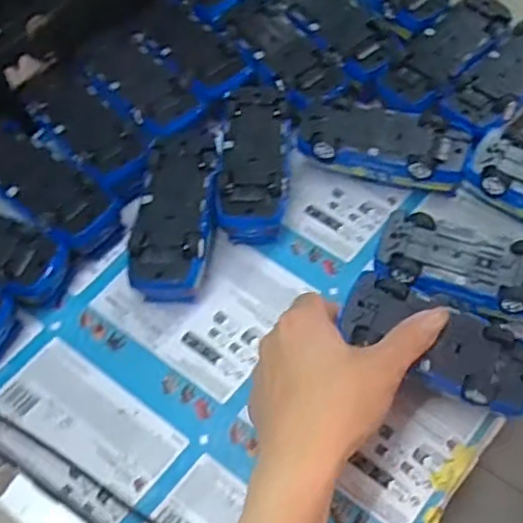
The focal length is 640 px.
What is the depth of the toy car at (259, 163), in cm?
49.5
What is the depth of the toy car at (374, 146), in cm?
49.7
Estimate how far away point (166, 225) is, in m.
0.456
